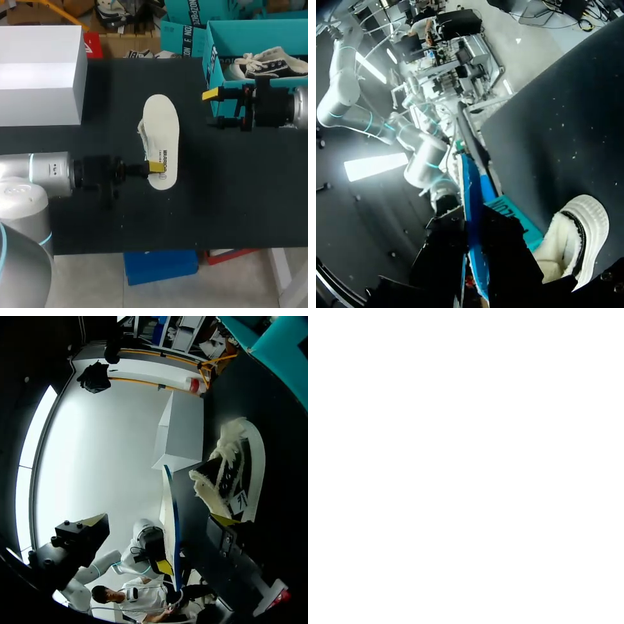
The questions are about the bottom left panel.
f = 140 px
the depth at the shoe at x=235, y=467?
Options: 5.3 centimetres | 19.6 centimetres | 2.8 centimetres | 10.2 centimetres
19.6 centimetres
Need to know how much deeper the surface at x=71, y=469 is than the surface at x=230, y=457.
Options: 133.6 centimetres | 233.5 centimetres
133.6 centimetres
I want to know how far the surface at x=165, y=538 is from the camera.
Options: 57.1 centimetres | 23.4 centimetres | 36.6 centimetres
23.4 centimetres
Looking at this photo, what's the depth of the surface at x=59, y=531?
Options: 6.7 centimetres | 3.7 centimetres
6.7 centimetres
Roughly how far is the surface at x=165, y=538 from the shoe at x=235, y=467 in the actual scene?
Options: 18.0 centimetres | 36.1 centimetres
18.0 centimetres
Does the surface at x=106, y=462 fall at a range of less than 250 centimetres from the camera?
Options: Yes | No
Yes
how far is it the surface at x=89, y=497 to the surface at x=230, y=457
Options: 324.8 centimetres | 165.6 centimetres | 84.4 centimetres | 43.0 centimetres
165.6 centimetres
